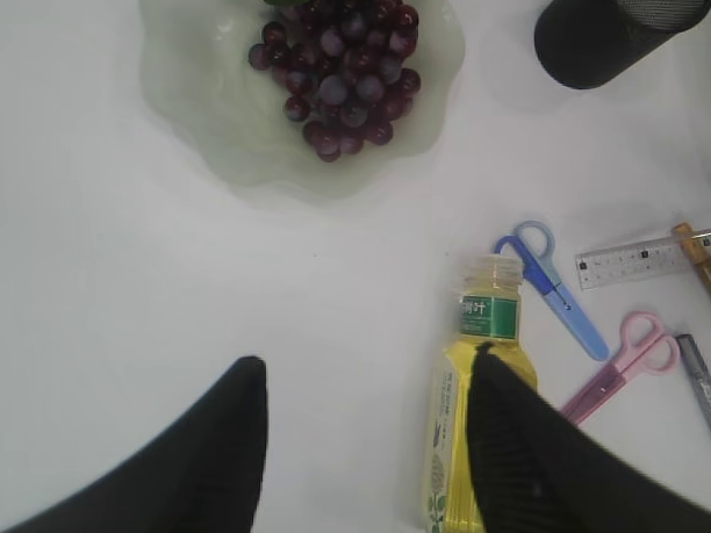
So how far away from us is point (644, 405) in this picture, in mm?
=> 456
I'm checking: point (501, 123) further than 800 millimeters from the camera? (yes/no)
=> no
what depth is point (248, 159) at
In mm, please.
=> 403
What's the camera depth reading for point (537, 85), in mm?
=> 465
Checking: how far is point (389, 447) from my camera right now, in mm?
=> 431
